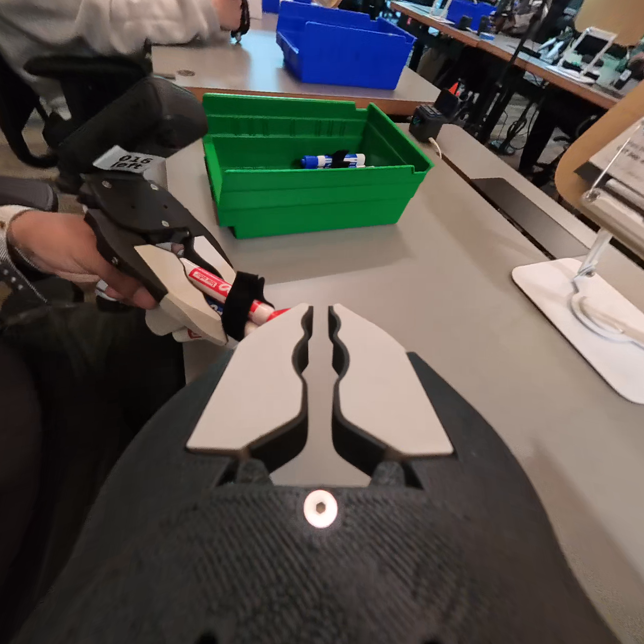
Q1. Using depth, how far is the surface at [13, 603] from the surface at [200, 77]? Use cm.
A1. approx 82.0 cm

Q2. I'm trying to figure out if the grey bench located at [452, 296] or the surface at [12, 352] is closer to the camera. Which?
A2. The surface at [12, 352] is nearer the lens.

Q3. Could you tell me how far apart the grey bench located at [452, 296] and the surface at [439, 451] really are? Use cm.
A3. It comes to 35.8 cm.

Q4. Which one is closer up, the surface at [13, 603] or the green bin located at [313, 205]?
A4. It looks like the surface at [13, 603] is nearer.

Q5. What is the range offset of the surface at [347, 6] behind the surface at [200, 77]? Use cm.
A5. That's about 252.1 cm.

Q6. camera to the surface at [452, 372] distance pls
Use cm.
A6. About 31.0 cm.

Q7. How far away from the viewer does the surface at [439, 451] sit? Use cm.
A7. Estimated at 6.5 cm.

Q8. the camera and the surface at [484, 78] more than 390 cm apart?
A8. Nope.

